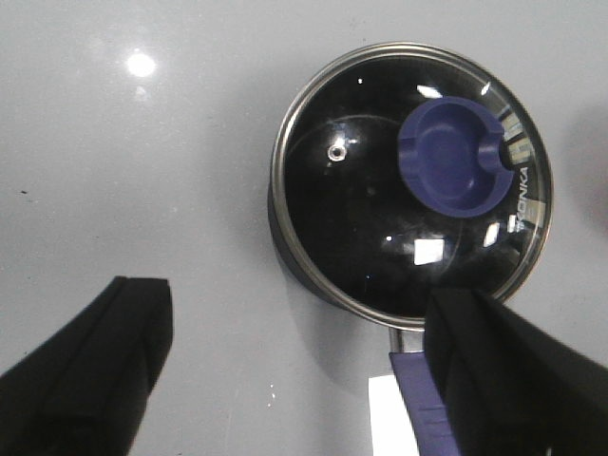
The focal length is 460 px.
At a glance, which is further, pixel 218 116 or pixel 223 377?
pixel 218 116

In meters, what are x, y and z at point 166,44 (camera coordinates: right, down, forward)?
(-0.107, -0.126, 0.364)

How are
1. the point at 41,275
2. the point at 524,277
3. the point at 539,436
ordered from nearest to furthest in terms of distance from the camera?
the point at 539,436 < the point at 524,277 < the point at 41,275

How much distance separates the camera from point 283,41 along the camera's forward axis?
38.2cm

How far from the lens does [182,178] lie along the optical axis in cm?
34.5

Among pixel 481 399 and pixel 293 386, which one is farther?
pixel 293 386

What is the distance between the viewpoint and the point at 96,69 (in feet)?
1.15

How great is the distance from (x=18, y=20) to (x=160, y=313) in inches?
13.65

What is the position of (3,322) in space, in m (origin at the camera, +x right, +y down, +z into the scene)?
(-0.196, 0.075, 0.305)

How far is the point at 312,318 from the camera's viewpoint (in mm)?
341

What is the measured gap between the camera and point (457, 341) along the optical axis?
0.09 m

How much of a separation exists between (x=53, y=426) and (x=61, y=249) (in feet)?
0.93

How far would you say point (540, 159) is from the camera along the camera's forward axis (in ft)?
0.94

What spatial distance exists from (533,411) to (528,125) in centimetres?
25.1

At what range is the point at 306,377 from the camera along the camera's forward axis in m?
0.33

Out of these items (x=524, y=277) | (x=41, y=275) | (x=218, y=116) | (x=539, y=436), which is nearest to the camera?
(x=539, y=436)

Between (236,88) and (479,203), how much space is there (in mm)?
217

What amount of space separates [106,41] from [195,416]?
27.9 cm

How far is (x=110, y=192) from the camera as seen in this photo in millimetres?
334

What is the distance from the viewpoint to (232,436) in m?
0.32

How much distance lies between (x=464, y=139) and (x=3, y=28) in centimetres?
33.4

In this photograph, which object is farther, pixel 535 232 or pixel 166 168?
pixel 166 168

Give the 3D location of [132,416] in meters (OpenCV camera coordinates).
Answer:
(-0.031, 0.037, 0.084)
